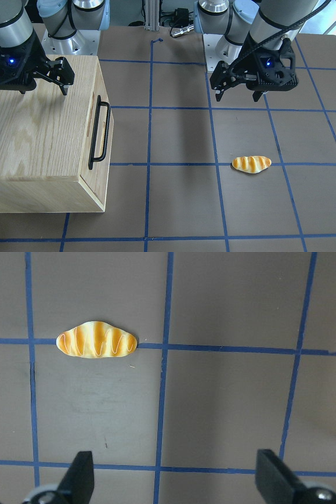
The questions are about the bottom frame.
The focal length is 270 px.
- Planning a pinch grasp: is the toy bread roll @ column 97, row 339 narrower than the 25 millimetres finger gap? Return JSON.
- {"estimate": false}
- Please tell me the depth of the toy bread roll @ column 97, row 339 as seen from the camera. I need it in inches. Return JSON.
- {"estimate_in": 17}
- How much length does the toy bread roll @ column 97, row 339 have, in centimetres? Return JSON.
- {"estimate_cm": 13}
